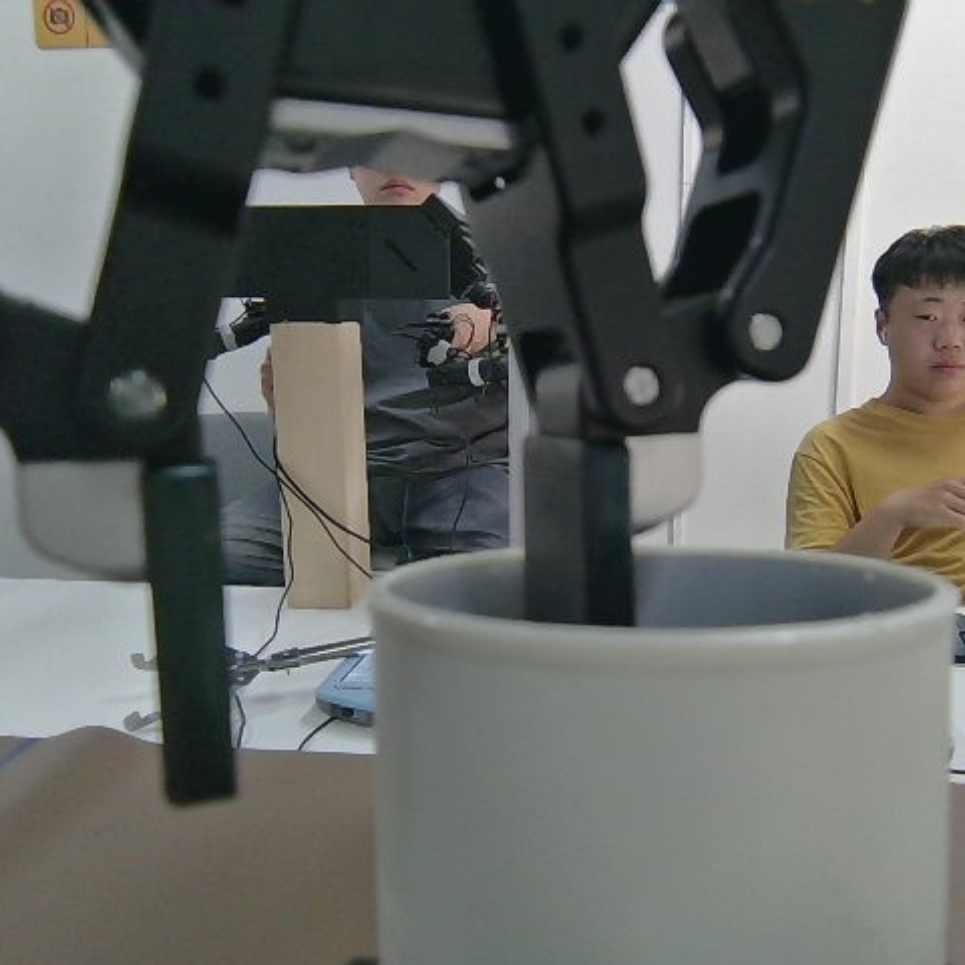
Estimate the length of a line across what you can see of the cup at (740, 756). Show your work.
Actual span ≈ 7.7 cm
Endpoints: (378, 756), (947, 756)
Span in the image = 947 − 378 = 569 px
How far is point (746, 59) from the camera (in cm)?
14.1
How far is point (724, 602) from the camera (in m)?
0.18
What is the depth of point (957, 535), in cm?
144.7
